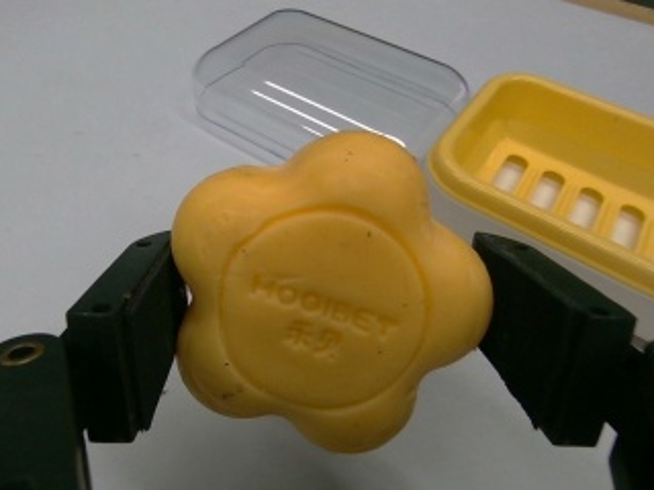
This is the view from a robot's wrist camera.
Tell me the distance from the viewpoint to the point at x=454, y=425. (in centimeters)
14.8 cm
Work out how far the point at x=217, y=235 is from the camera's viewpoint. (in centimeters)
7.2 cm
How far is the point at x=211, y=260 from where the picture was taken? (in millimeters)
73 mm
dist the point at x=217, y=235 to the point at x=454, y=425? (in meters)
0.114 m
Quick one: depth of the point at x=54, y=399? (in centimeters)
5.3 cm
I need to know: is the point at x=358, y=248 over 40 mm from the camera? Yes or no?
yes
